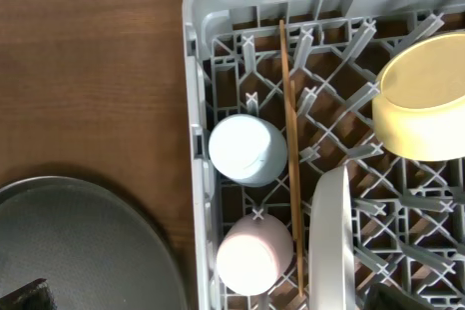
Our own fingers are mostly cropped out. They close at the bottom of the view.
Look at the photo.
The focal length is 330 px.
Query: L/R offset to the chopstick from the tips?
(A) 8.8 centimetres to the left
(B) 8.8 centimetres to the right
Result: (B) 8.8 centimetres to the right
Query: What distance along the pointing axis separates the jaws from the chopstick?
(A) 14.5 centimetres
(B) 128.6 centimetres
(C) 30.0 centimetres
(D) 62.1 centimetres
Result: (C) 30.0 centimetres
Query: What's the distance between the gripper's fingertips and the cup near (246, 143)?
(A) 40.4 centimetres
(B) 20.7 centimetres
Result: (B) 20.7 centimetres
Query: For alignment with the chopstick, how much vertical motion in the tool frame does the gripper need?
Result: 1.6 centimetres up
